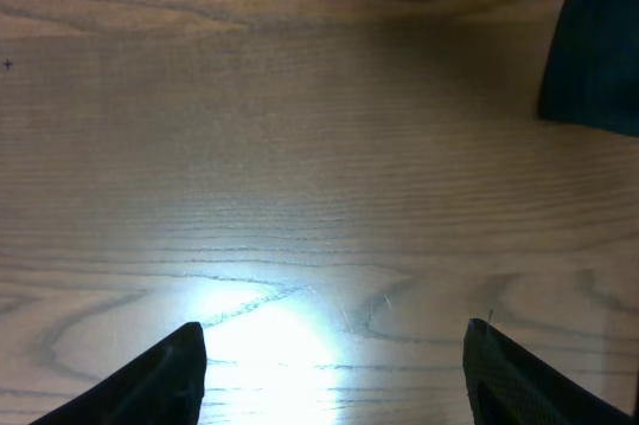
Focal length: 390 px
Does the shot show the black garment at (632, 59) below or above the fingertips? In the shot, the black garment at (632, 59) is above the fingertips.
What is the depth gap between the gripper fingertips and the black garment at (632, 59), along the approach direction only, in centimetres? Moving straight along its axis, the tool tip reaches the level of the black garment at (632, 59) after 21 centimeters.
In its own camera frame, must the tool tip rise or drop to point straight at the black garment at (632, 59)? In the wrist camera frame, the gripper points at the black garment at (632, 59) by going up.
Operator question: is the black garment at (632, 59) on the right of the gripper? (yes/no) yes
